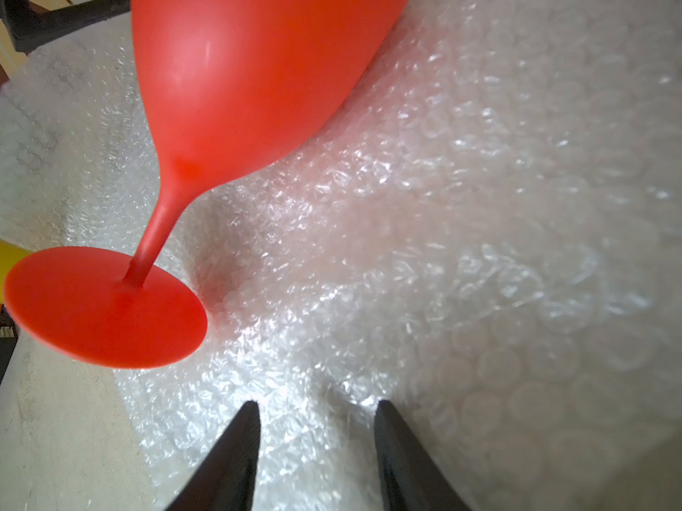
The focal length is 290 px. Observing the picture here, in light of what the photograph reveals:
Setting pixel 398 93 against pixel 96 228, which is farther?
pixel 96 228

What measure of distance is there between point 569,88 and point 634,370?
7.4cm

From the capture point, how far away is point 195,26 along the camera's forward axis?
0.07 metres

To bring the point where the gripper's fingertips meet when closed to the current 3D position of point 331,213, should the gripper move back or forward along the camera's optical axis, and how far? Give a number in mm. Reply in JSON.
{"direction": "forward", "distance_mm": 25}

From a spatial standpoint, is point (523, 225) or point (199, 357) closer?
point (523, 225)

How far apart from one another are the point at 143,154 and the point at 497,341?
245 mm

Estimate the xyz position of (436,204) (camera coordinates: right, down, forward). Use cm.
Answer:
(3.2, -1.6, 10.2)

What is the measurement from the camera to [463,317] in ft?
0.30

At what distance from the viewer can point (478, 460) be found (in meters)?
0.09

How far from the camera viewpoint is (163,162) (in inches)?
3.85

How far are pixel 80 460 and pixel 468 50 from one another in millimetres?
298

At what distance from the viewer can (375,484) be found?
0.10 metres

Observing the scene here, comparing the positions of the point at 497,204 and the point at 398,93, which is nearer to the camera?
the point at 497,204

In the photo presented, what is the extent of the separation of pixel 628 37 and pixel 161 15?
131mm

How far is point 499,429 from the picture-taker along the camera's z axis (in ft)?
0.28

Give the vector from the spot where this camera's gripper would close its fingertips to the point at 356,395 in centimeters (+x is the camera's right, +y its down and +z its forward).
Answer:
(1.3, -0.4, 0.8)

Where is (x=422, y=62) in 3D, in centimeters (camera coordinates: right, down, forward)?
(3.1, -6.9, 11.3)

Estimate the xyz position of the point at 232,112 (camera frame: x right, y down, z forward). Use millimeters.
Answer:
(-34, -41, 86)

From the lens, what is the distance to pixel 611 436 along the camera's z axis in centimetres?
7.5

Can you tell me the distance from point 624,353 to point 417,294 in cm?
5.0

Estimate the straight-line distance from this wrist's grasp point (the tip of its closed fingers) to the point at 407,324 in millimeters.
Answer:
42

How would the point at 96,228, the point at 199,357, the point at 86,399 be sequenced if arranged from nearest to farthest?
the point at 199,357 < the point at 86,399 < the point at 96,228

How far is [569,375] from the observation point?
80mm

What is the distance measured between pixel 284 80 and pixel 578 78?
8.7cm

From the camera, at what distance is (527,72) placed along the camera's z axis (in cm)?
9.7

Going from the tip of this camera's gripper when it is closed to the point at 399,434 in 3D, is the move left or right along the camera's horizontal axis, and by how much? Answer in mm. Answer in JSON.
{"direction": "right", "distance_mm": 23}

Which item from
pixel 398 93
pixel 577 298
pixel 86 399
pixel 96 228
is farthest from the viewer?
pixel 96 228
